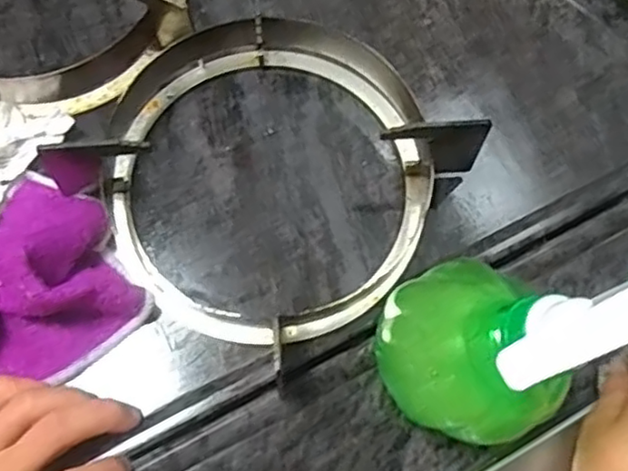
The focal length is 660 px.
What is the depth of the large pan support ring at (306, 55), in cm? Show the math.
Edges: (126, 88), (407, 268)
Actual size ≈ 20.1 cm
Apparent size = √((407 − 126)² + (268 − 88)²) = 334 px
Distance = focal length × actual size / apparent size = 660 × 20.1 / 334 = 39.7 cm
